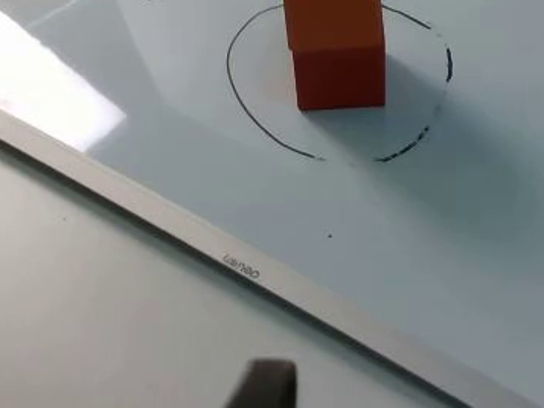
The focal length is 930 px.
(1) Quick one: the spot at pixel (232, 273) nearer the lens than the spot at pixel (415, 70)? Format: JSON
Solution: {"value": true}
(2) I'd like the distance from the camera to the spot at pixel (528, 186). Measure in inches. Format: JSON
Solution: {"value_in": 18.8}
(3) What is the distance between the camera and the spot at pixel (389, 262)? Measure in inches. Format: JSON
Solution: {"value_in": 17.9}
